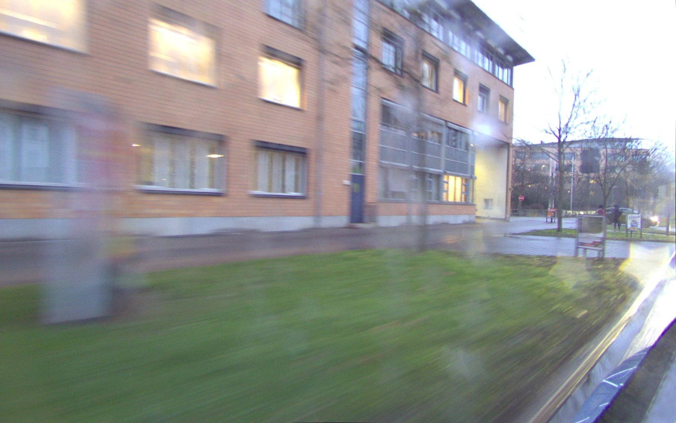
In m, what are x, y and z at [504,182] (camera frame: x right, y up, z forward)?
(14.88, 2.11, 30.49)

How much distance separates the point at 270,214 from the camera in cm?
1362

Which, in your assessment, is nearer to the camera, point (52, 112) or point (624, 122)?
point (52, 112)

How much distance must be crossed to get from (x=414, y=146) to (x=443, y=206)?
4.59 m

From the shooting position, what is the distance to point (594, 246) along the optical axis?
921cm

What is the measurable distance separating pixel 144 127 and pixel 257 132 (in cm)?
384

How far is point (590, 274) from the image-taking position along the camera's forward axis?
7.32 meters

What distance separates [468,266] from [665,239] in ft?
53.6

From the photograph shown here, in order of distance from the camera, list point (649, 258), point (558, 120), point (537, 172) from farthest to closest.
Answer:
point (537, 172) → point (558, 120) → point (649, 258)

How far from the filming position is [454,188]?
2426cm

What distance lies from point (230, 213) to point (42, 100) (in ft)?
19.4

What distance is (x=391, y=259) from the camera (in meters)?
7.95

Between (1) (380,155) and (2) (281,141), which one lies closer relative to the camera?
(2) (281,141)

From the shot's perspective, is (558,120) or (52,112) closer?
(52,112)

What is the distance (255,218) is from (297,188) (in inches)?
120

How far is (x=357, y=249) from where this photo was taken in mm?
9310

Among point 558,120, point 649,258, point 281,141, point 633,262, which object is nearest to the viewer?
point 633,262

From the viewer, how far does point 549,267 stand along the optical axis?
8207mm

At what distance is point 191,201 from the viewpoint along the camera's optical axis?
11538mm

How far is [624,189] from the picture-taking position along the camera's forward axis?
4313 cm

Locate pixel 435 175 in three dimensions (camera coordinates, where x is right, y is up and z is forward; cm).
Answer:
(654, 200, 2248)

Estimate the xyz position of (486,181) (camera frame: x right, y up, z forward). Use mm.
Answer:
(13814, 2271, 31646)

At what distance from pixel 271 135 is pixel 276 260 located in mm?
7438
